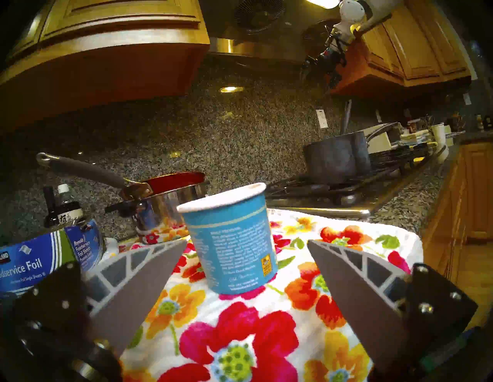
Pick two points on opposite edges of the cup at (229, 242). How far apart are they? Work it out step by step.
Physical size ≈ 6.7 cm
Edge pixels: (197, 252), (271, 231)
Apparent size = √((271 − 197)² + (252 − 231)²) = 77 px
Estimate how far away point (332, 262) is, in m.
0.09
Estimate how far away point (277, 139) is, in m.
0.90
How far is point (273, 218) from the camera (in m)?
0.35
